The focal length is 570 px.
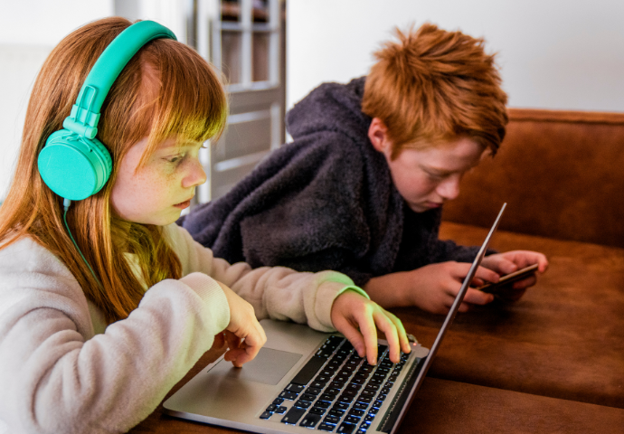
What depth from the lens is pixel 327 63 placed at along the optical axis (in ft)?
6.72

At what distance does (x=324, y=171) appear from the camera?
1.06 m

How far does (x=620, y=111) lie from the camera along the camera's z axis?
5.59 feet

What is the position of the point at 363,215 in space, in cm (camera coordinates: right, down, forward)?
(9, 0, 104)

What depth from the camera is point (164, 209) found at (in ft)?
2.19

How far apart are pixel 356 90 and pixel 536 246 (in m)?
0.63

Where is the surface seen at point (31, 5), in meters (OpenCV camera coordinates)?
(-0.92, -0.69, 1.86)

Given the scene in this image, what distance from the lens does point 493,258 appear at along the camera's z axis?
110cm

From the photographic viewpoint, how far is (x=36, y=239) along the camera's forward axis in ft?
1.94

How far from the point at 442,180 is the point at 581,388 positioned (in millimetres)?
479

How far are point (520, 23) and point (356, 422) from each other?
1.59 m

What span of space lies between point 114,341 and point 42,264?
5.2 inches

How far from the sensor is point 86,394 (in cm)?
48

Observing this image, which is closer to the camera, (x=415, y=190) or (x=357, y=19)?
(x=415, y=190)

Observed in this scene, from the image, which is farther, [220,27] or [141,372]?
[220,27]

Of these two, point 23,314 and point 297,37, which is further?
point 297,37

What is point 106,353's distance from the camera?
501mm

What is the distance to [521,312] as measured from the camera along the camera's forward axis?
3.21 feet

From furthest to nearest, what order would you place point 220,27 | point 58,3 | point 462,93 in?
point 220,27 > point 58,3 > point 462,93

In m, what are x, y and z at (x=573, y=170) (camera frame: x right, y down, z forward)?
(0.71, -0.13, 1.55)

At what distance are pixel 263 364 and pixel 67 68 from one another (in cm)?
40

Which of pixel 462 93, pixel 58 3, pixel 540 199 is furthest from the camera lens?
pixel 58 3

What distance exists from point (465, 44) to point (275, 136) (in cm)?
269
